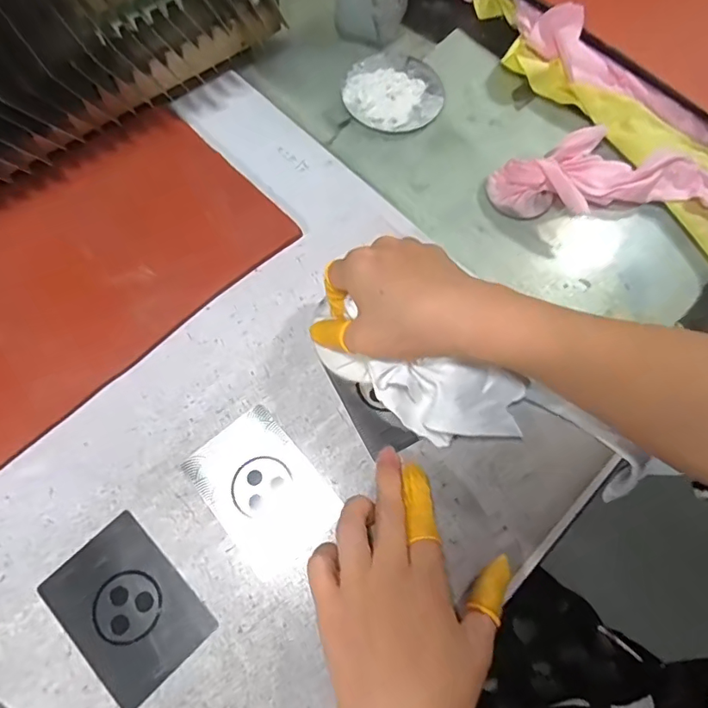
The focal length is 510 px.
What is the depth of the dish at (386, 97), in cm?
42.9
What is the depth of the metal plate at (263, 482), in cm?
31.1
